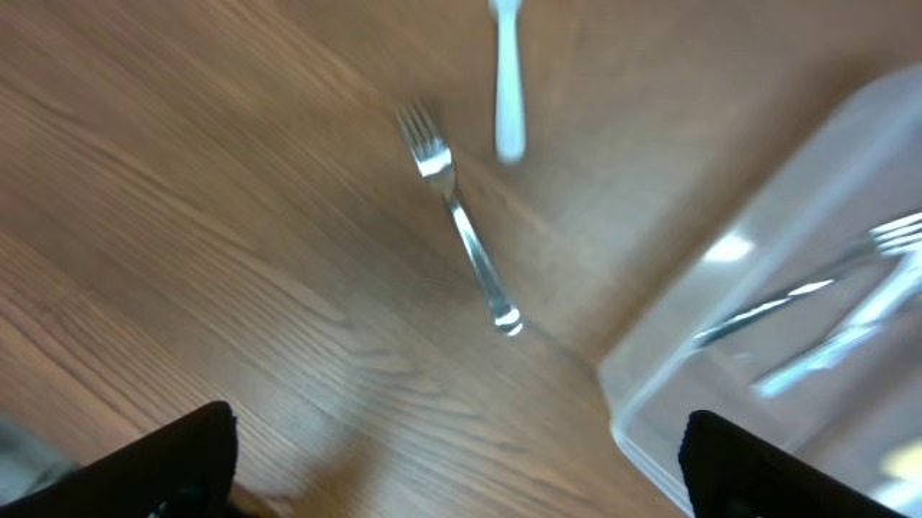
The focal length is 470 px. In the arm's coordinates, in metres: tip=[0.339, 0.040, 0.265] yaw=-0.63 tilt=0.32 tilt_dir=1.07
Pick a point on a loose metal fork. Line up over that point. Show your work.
Loose metal fork: at (467, 236)
Spot straight below the gripper: (477, 255)
Gap right in the picture: about -0.008 m
Gap up in the picture: about 0.016 m
Picture right, in the arm's axes = (cos(yaw), sin(yaw)) = (cos(-0.63), sin(-0.63)) = (0.808, -0.589)
Picture up, in the arm's axes = (-sin(yaw), cos(yaw)) = (0.589, 0.808)
Move = gap right * picture right + gap up * picture up = -0.008 * (0.808, -0.589) + 0.016 * (0.589, 0.808) = (0.003, 0.018) m
Target = tip + move = (0.339, 0.040) + (0.003, 0.018) = (0.342, 0.058) m
Distance to move = sqrt(0.003^2 + 0.018^2) = 0.018 m
Lined up to begin with (within 0.02 m)? 0.018 < 0.02, so yes
